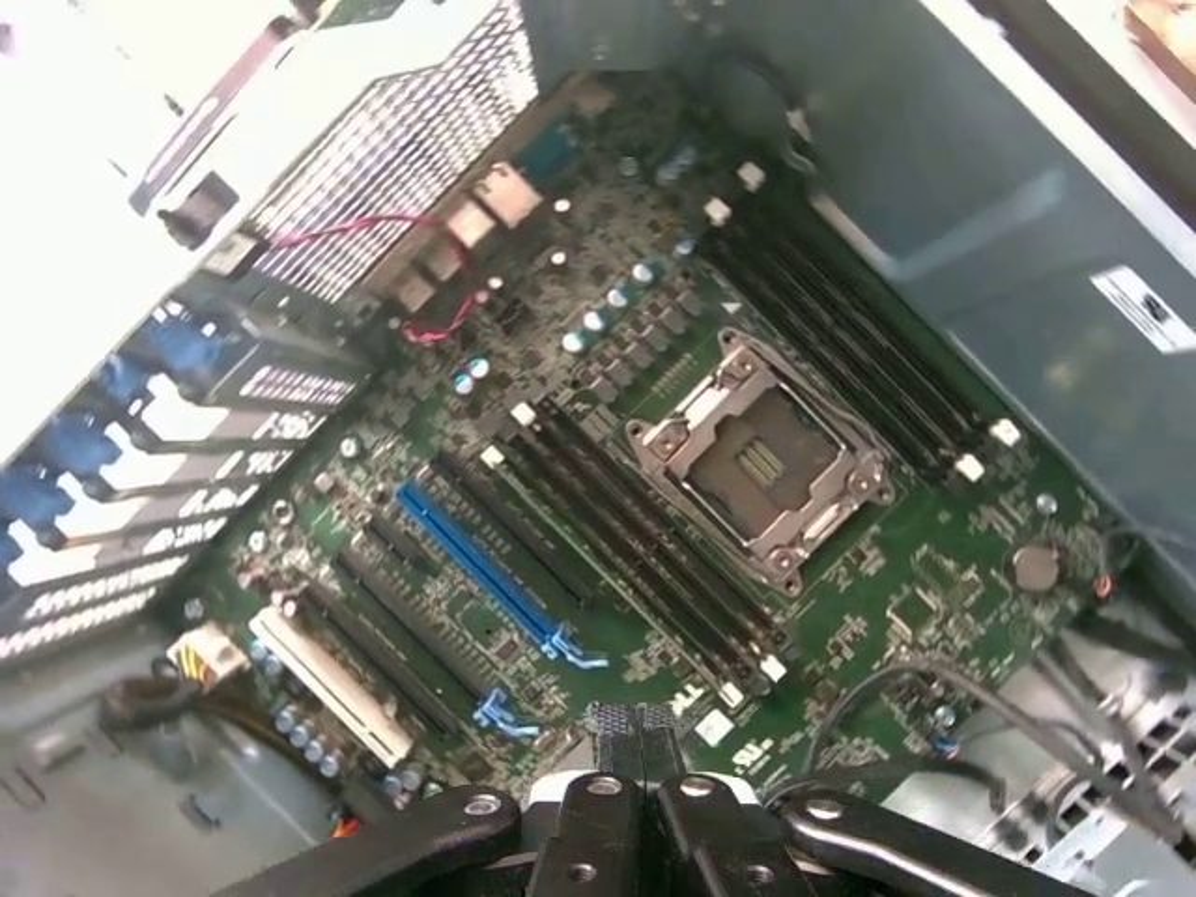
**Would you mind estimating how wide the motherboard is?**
roughly 322 millimetres

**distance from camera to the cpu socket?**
Roughly 317 millimetres.

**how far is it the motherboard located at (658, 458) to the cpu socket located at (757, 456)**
43 millimetres

